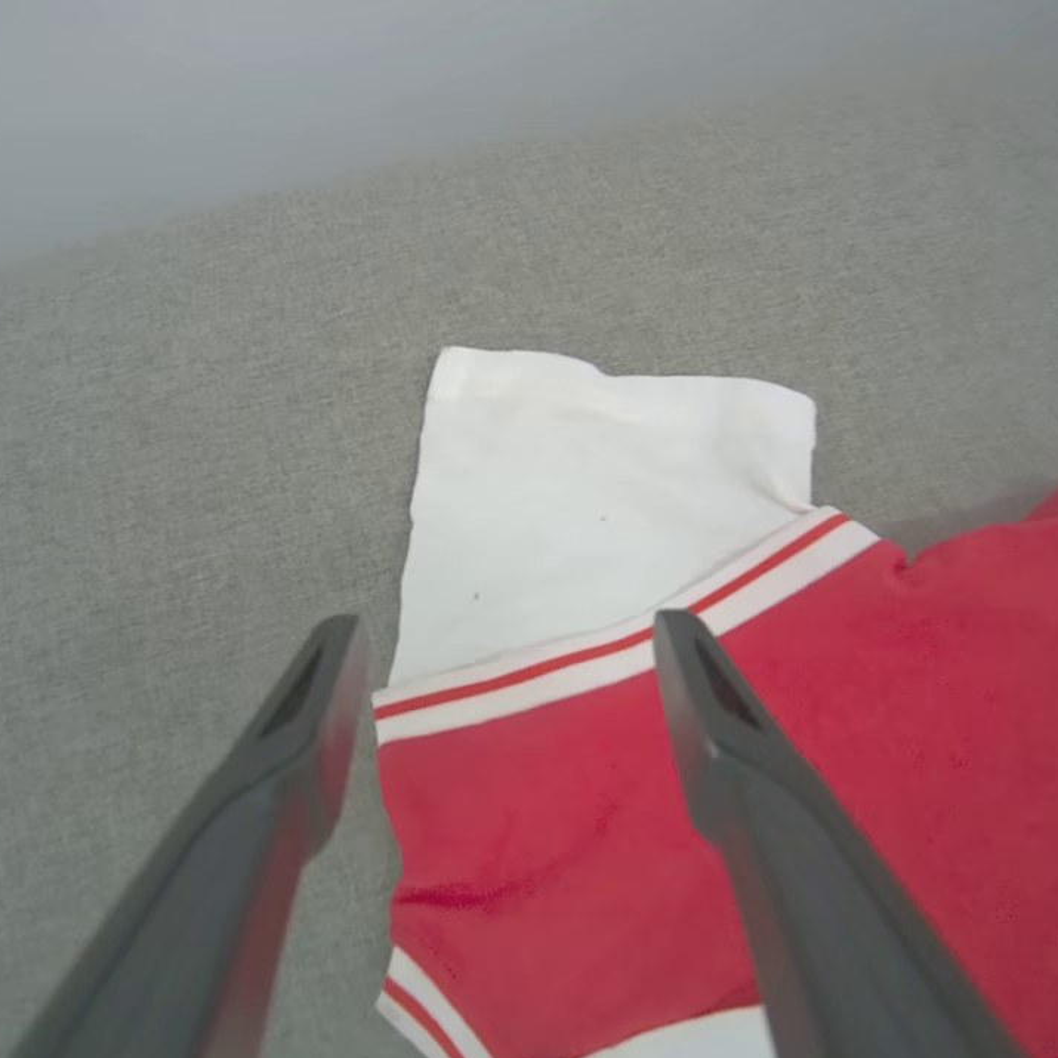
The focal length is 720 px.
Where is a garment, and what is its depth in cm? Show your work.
Location: (604, 483)
Endpoints: (412, 511), (741, 548)
Span in pixels = √((741 - 412)² + (548 - 511)²) = 331 px
True span ≈ 10.9 cm
Depth = focal length · true span / span in pixels = 720 · 10.9 / 331 = 23.7 cm
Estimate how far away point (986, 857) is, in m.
0.21
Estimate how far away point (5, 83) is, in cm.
35.7
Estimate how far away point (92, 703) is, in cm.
22.7
